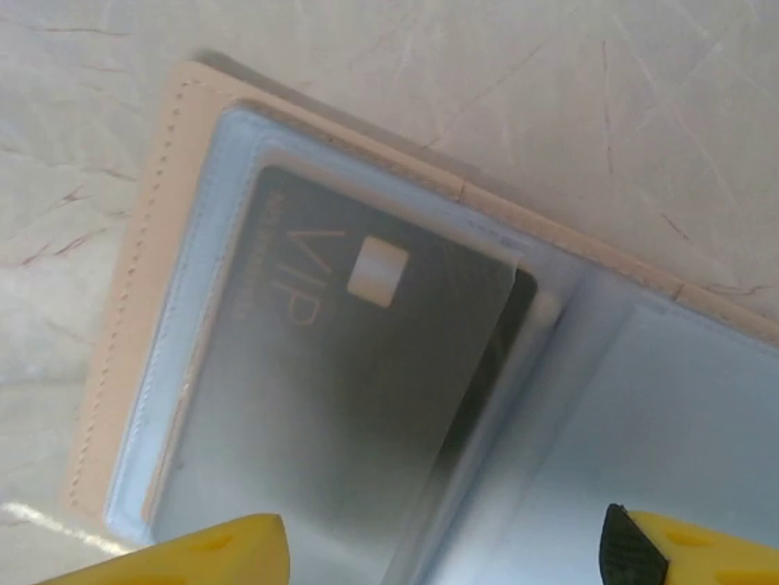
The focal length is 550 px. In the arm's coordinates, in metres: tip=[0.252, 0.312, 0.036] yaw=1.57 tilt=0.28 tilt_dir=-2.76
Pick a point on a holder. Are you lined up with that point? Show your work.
Holder: pixel (694, 417)
Where the gripper would land: (454, 497)
Error right in the image ≈ 0.044 m
Error up in the image ≈ 0.017 m
Image right, in the arm's axes = (cos(yaw), sin(yaw)) = (cos(1.57), sin(1.57)) = (0.001, 1.000)
Image up, in the arm's axes = (-sin(yaw), cos(yaw)) = (-1.000, 0.001)
Move = error right * image right + error up * image up = 0.044 * (0.001, 1.000) + 0.017 * (-1.000, 0.001) = (-0.017, 0.044) m
Goal = tip + move = (0.252, 0.312) + (-0.017, 0.044) = (0.235, 0.356) m
Distance to move = sqrt((-0.017)^2 + 0.044^2) = 0.047 m
Lined up (within 0.02 m)? 0.047 >= 0.02, so no
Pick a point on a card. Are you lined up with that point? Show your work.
Card: pixel (347, 403)
Where the gripper would land: (454, 497)
Error right in the image ≈ -0.020 m
Error up in the image ≈ 0.019 m
Image right, in the arm's axes = (cos(yaw), sin(yaw)) = (cos(1.57), sin(1.57)) = (0.001, 1.000)
Image up, in the arm's axes = (-sin(yaw), cos(yaw)) = (-1.000, 0.001)
Move = error right * image right + error up * image up = -0.020 * (0.001, 1.000) + 0.019 * (-1.000, 0.001) = (-0.019, -0.020) m
Goal = tip + move = (0.252, 0.312) + (-0.019, -0.020) = (0.233, 0.292) m
Distance to move = sqrt((-0.019)^2 + (-0.020)^2) = 0.028 m
Lined up (within 0.02 m)? 0.028 >= 0.02, so no
